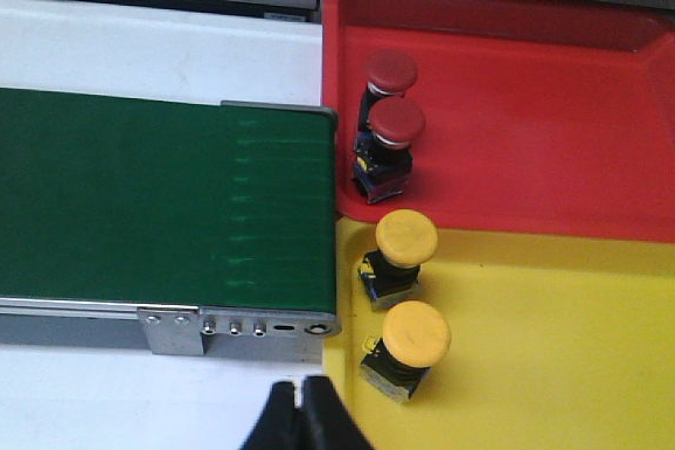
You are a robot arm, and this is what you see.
Looking at this photo, what's the depth of the yellow tray @ (x=533, y=437) in mm? 362
For a two-finger grasp, how wide is the yellow button @ (x=416, y=336) in mm? 37
Set the gripper width for the red button @ (x=396, y=117): how wide is it in mm? 36
